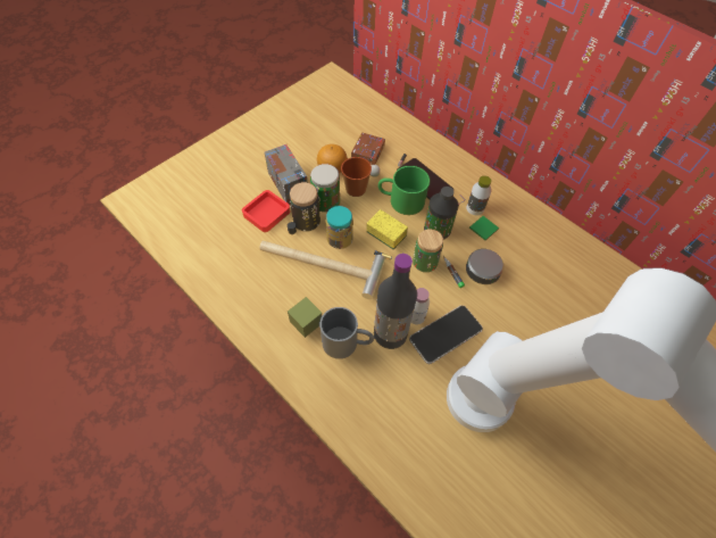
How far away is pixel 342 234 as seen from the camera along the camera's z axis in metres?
1.159

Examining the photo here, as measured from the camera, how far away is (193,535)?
1.629m

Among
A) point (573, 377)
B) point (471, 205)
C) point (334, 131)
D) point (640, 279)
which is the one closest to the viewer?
point (640, 279)

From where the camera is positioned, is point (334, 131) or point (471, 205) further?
point (334, 131)

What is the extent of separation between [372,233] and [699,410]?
2.637ft

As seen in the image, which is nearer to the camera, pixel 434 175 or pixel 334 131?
pixel 434 175

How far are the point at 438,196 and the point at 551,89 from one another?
15.83 inches

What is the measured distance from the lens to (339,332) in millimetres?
1092

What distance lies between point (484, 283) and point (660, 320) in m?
0.639

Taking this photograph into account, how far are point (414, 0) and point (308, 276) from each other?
0.821 metres

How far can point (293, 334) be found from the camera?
1.092 metres

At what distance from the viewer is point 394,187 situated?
1219 millimetres

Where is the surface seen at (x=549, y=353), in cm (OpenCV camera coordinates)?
(26.7, 11.7, 68.4)

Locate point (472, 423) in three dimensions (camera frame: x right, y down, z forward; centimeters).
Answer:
(22.4, 30.3, 96.3)

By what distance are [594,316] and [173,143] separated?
2.418 meters

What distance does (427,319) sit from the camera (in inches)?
44.03

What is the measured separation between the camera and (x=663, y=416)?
3.317 ft

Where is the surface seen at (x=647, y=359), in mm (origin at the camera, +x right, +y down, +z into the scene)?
(305, 96, 518)

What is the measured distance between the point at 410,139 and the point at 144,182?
2.435 feet

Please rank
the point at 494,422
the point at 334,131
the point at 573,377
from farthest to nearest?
the point at 334,131
the point at 494,422
the point at 573,377

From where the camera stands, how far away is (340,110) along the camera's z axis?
1.475 m

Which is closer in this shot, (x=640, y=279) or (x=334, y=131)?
(x=640, y=279)

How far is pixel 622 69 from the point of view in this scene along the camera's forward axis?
1.059m
